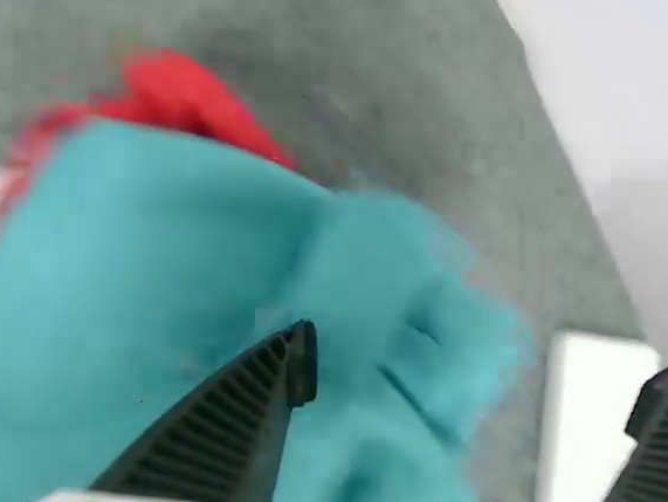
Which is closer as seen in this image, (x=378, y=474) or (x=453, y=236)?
(x=378, y=474)

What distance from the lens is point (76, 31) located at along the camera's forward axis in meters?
0.248

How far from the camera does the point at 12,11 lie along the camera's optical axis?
0.241 metres

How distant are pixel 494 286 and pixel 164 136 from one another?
0.215 meters

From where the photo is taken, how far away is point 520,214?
30.8 cm

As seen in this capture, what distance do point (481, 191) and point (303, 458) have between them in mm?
202

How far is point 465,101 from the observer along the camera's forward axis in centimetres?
30.7

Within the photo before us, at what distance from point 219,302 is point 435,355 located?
0.220ft

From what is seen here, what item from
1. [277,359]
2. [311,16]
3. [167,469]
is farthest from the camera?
[311,16]

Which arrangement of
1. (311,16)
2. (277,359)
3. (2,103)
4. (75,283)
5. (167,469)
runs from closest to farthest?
1. (167,469)
2. (277,359)
3. (75,283)
4. (2,103)
5. (311,16)

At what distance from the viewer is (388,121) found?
0.953 feet

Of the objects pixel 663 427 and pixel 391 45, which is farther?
pixel 391 45

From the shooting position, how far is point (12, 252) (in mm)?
144

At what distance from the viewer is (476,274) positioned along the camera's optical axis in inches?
11.65

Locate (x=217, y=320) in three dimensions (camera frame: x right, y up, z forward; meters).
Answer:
(-0.035, -0.020, 0.158)

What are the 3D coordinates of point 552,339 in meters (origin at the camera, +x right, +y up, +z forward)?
(0.129, -0.052, 0.306)

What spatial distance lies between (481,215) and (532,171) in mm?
47

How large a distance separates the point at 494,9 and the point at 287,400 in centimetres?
29.5

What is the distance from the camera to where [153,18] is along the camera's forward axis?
0.259m

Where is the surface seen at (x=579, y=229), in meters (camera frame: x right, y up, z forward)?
(0.152, 0.013, 0.320)

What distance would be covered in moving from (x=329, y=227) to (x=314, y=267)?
1.2 cm

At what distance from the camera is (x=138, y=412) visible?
15.5 cm
